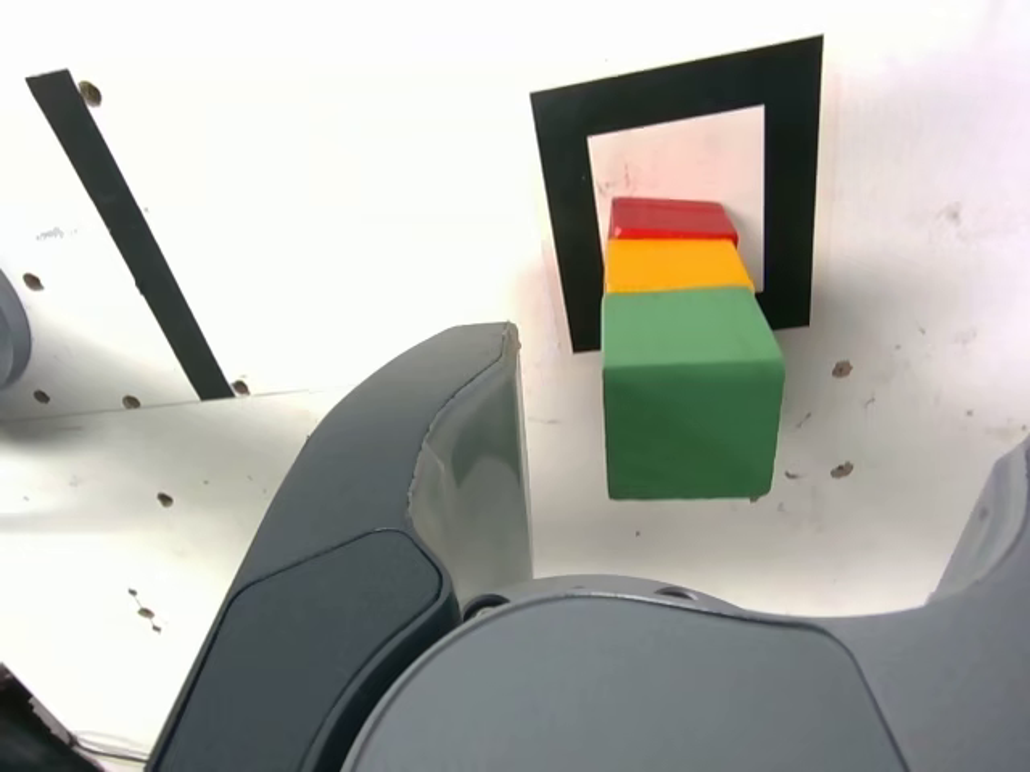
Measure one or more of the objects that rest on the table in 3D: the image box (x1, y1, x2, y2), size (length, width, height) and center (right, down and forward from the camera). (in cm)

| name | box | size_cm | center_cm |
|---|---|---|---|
| red block | [608, 198, 739, 246] | [4.1, 0.5, 3.8] | [5.4, -5.9, 22.1] |

